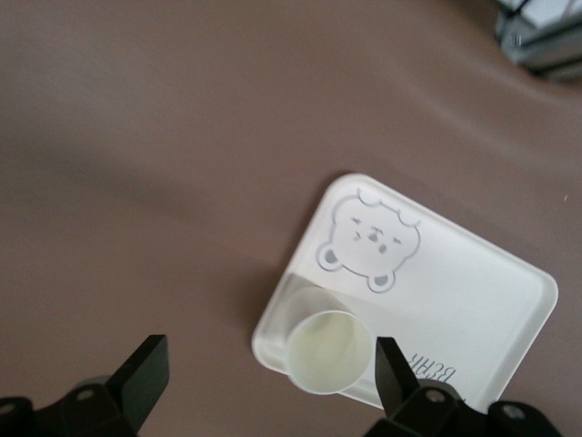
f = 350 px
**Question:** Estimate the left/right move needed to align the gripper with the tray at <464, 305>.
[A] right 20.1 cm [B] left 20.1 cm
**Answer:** [A] right 20.1 cm

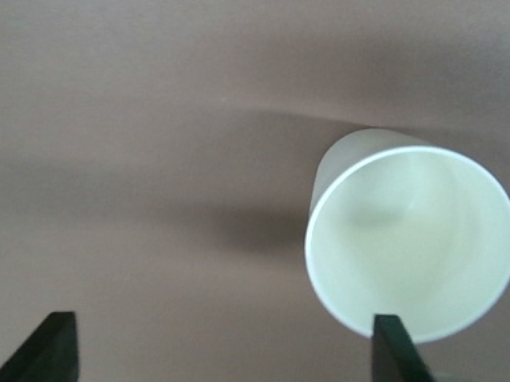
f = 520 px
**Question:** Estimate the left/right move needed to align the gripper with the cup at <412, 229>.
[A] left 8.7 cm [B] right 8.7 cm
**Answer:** [B] right 8.7 cm

